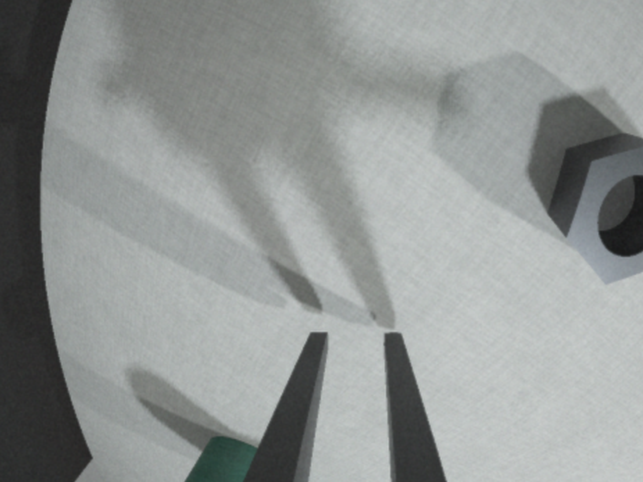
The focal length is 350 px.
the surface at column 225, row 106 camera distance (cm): 11
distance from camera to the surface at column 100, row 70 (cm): 12
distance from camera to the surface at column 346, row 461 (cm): 18
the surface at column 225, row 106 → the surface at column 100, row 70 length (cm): 8
